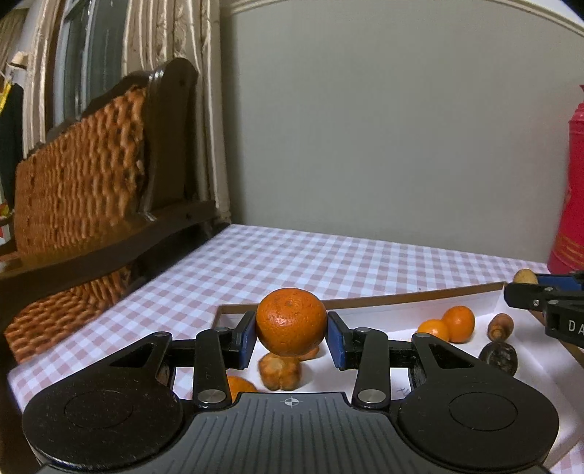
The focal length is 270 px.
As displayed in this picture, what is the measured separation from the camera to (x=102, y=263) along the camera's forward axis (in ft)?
1.071

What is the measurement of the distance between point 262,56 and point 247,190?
1.037 ft

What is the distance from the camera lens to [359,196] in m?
0.525

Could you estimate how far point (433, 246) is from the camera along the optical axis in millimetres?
500

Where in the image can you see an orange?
[291,321]

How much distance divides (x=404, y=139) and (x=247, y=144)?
33.6 centimetres

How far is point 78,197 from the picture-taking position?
1.795ft

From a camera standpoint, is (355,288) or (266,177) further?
(266,177)

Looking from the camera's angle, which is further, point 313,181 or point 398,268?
point 313,181

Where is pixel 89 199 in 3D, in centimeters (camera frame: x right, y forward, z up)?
(-49.4, 51.9, 12.5)

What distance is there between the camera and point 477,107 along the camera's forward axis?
1.198 feet

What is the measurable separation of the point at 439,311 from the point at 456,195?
0.986 feet

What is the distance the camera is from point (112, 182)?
0.476 metres

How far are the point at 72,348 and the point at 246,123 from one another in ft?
1.770

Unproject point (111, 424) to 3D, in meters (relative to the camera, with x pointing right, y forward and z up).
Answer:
(-0.041, 0.042, -0.039)

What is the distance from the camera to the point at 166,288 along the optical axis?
1.154ft

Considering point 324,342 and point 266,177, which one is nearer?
point 324,342

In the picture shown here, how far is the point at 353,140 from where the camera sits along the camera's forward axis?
0.488 metres
